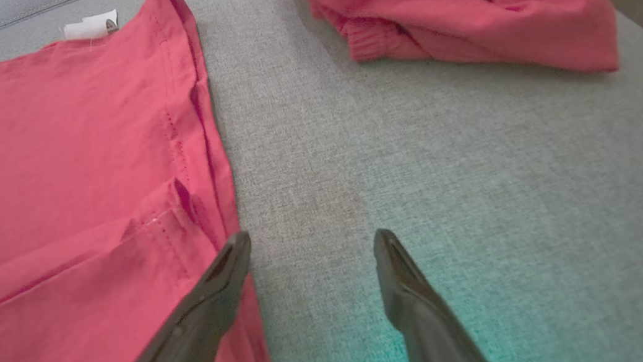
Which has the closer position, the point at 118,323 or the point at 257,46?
the point at 118,323

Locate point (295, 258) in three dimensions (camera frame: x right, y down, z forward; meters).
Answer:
(-0.009, 0.028, 0.108)

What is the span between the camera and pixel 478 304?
9.7cm

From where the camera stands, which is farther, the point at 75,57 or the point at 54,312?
the point at 75,57

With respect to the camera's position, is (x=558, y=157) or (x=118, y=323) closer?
(x=118, y=323)

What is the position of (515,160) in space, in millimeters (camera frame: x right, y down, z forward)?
(78, -8, 127)

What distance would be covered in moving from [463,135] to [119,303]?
14.7cm

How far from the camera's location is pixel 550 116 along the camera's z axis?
0.139 meters

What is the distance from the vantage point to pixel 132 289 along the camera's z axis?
9.6cm

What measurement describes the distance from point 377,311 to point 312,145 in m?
0.073

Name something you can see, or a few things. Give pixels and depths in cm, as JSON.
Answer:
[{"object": "hem", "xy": [211, 128], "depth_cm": 13.9}]

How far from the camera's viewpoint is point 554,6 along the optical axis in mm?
135

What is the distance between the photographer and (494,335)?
0.091 metres

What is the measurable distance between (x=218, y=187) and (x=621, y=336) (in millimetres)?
148

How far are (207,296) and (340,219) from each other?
0.187 feet

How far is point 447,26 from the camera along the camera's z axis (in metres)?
0.138

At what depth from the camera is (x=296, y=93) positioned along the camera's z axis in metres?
0.153

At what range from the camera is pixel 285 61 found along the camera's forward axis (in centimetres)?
16.9
